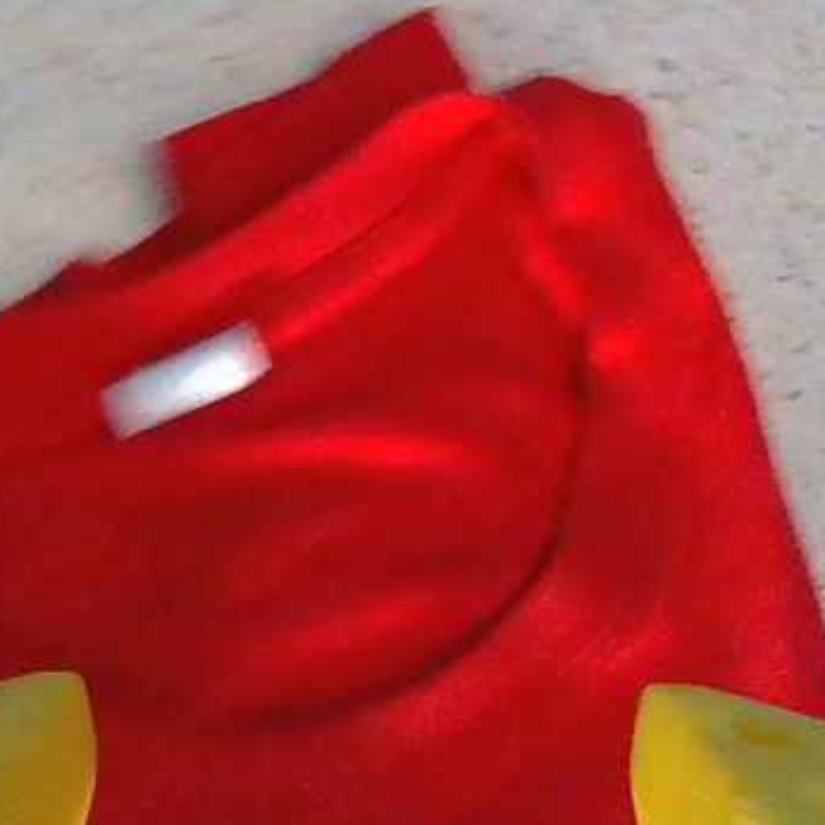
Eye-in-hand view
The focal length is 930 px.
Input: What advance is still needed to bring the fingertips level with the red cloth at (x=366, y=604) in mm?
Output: About 81 millimetres.
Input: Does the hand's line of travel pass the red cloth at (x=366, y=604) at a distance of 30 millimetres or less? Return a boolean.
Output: False
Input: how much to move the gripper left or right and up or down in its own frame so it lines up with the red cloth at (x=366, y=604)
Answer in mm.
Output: 1 millimetre right, 52 millimetres down.
